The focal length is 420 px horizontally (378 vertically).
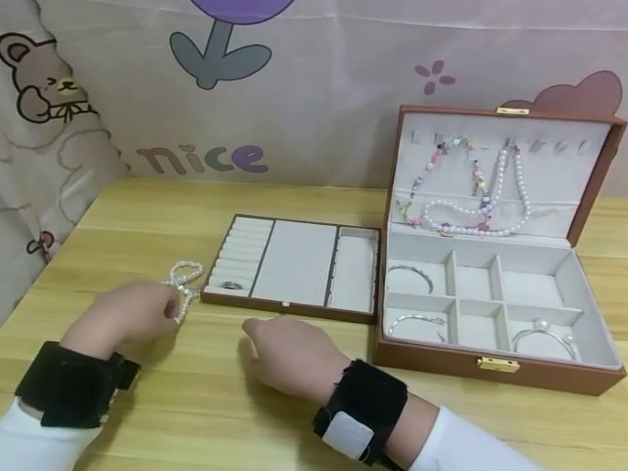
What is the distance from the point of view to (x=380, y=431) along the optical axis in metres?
0.321

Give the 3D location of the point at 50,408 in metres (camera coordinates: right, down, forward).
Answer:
(-0.198, 0.144, 0.324)

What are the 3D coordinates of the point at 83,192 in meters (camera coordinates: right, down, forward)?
(-0.355, -0.073, 0.641)

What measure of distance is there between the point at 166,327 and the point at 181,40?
1.170 ft

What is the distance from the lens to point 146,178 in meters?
0.700

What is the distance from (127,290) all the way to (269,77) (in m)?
0.321

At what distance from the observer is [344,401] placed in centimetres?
32.8

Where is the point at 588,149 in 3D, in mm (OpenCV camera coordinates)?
(308, -108, 476)

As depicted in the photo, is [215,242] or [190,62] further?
[215,242]

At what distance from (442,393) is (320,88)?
0.412 metres

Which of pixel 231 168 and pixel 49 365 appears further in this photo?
pixel 231 168

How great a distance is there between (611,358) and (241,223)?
452 mm

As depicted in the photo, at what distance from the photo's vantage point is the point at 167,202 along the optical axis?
64.9 cm

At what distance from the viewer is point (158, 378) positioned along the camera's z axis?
459 millimetres

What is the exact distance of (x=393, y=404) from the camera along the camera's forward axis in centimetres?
32.9

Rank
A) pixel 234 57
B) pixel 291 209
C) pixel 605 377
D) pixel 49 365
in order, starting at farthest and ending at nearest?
pixel 291 209 > pixel 234 57 > pixel 605 377 > pixel 49 365

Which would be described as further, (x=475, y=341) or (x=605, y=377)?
(x=475, y=341)

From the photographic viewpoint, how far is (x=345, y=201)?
66.8cm

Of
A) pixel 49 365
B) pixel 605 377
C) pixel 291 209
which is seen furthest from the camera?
pixel 291 209

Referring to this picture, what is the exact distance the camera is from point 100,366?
34.4cm

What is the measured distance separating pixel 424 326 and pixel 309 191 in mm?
300

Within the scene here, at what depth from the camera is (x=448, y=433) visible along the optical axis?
0.325 metres

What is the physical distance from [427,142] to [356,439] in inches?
13.76
